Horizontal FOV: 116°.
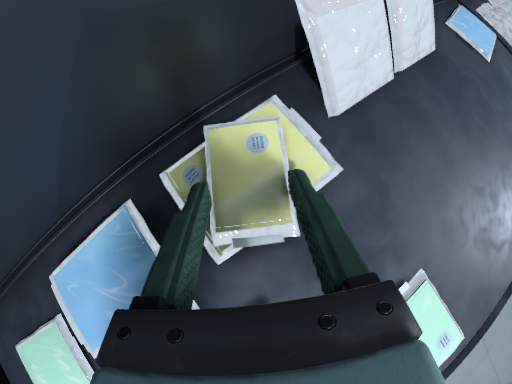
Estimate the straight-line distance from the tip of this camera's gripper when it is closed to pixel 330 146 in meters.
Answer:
0.074

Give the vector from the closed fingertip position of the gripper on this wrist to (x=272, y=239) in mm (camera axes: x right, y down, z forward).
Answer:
(15, 35, -4)

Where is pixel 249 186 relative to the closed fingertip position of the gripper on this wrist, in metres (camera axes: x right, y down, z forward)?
(0.000, 0.000, 0.001)

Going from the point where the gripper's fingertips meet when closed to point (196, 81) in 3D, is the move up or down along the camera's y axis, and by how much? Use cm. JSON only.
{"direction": "up", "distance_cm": 7.6}

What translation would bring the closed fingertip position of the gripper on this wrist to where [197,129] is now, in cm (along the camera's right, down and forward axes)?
(-4.3, -4.8, 3.1)

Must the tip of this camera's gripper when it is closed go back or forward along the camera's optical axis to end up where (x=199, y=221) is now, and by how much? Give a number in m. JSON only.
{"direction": "back", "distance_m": 0.040}

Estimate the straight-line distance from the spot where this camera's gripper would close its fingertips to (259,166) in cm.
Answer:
1.6

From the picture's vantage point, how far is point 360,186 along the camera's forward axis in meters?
0.181

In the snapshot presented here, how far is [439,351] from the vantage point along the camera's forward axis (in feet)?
0.450

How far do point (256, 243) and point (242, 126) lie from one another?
0.084m

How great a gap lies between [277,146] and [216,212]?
6.2 cm

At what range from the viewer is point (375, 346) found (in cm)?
4.4

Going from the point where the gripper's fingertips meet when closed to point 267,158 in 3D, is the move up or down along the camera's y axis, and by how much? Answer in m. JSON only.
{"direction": "up", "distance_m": 0.020}

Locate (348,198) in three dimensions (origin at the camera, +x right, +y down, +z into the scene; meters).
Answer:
(0.069, 0.005, 0.179)

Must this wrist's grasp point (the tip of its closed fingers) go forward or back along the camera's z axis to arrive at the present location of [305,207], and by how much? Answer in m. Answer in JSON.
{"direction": "back", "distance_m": 0.048}

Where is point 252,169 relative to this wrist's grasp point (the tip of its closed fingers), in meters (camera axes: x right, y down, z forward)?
(0.002, -0.012, 0.004)

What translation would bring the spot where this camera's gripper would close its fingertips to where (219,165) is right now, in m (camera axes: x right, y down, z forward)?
(-0.021, -0.015, 0.006)

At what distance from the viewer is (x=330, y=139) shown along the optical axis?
0.627ft

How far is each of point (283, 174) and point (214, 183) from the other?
4.7 centimetres

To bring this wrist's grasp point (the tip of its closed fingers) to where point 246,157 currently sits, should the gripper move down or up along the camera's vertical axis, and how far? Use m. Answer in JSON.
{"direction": "up", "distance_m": 0.021}
